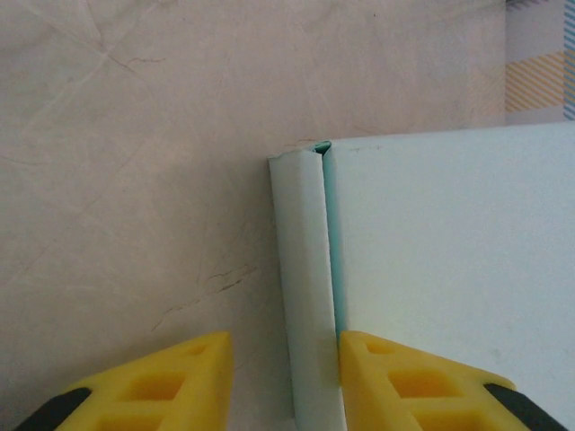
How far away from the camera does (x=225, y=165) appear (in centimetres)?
10.7

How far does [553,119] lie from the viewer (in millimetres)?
584

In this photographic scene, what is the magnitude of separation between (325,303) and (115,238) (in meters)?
0.057

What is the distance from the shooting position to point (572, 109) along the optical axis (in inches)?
22.42

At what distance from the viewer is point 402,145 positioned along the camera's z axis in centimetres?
9.7

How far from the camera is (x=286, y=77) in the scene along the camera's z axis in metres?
0.130

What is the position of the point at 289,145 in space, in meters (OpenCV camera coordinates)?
(0.003, -0.027, 0.131)

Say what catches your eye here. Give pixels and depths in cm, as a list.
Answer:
- paper box (449, 270): 10.5 cm

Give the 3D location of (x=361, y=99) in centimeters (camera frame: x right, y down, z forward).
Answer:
(4.0, -5.9, 17.6)

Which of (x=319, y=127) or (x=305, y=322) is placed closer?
(x=305, y=322)

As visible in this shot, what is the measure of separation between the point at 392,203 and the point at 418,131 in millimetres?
167

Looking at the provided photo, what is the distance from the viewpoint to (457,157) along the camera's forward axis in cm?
10.0

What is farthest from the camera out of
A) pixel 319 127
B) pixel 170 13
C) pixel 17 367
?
pixel 319 127

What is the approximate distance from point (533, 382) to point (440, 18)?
0.275m

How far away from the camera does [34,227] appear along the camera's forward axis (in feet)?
0.227

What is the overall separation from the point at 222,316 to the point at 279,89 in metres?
0.081

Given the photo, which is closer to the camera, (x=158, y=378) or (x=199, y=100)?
(x=158, y=378)

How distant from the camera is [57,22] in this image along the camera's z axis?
7.2cm
